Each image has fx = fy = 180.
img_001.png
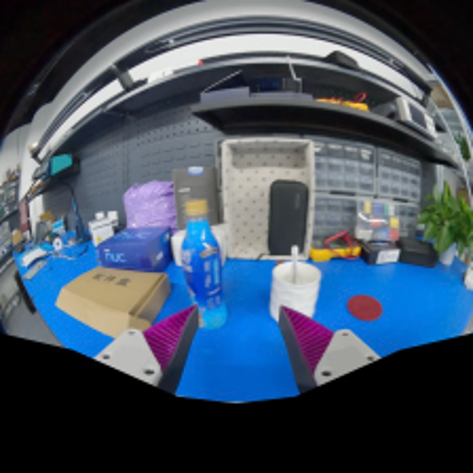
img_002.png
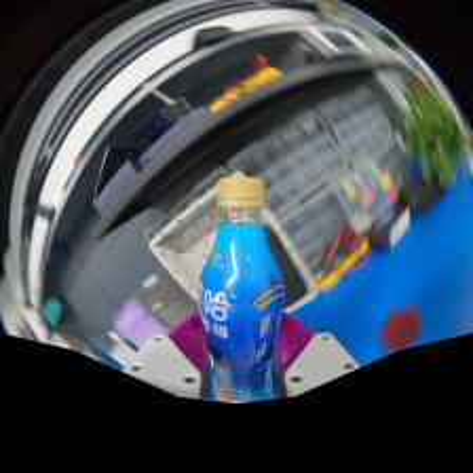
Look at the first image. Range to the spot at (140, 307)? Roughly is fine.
Depth: 275 millimeters.
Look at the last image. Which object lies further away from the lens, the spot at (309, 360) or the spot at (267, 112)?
the spot at (267, 112)
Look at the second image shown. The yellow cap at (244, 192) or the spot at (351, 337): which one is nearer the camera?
The nearer one is the yellow cap at (244, 192).
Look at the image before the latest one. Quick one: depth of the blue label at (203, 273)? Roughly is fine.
Depth: 255 millimeters.
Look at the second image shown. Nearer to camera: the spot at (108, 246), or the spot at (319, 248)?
It looks like the spot at (319, 248) is nearer.
